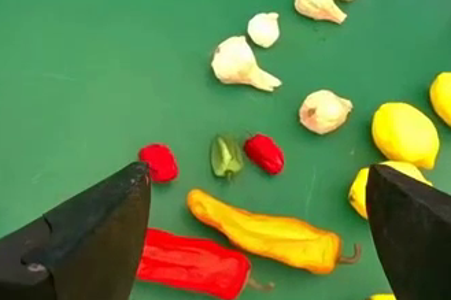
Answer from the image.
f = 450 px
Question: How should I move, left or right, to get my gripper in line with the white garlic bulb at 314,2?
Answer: Right.

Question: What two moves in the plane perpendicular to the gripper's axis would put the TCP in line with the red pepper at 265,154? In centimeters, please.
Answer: Right: 2.6 cm / down: 11.5 cm.

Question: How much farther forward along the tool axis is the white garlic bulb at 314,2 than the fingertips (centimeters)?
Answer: 40.2 cm.

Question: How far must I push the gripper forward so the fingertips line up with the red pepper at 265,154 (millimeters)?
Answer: 247 mm.

